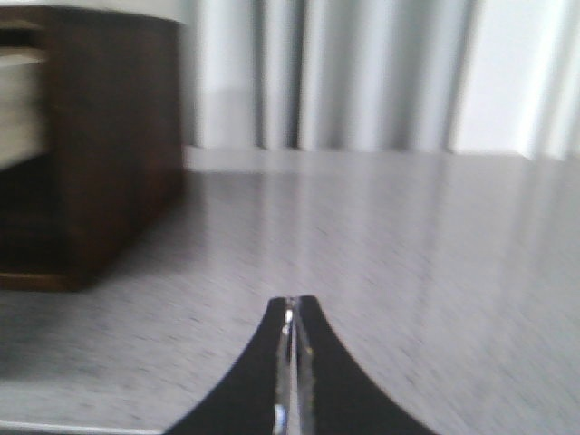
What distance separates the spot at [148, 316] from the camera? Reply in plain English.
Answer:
The z-distance from the camera to the spot at [148, 316] is 310 millimeters.
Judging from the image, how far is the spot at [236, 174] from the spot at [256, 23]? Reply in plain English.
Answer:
The distance from the spot at [236, 174] to the spot at [256, 23] is 276 millimeters.
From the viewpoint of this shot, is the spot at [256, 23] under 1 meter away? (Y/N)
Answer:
Y
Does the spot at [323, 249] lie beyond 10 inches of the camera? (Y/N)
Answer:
Y
